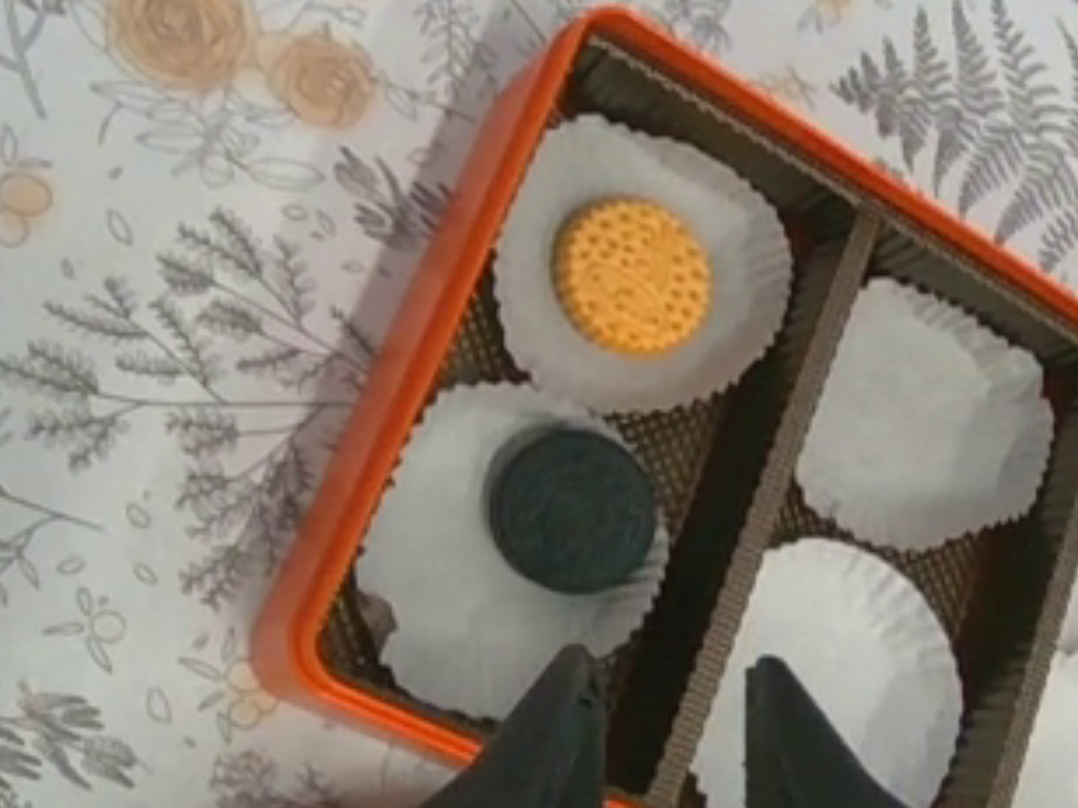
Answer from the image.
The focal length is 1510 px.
### Does the yellow cookie at <624, 264> measure less than 2.3 cm from side to side?
no

### Measure how far the black cookie at <575, 522> and the paper cup at <925, 452> are from each other. Reply in plain English.
A straight line from the black cookie at <575, 522> to the paper cup at <925, 452> would be 12.4 cm long.

### For my lab report, what is the width of the black cookie at <575, 522>? Reply in plain English.
To fit around the black cookie at <575, 522>, the fingers should spread 4.7 cm.

### In the actual world, the orange box at <624, 71> is how far from the yellow cookie at <624, 264>? Reply in plain English.
Measured point to point, the orange box at <624, 71> and the yellow cookie at <624, 264> are 5.5 cm apart.

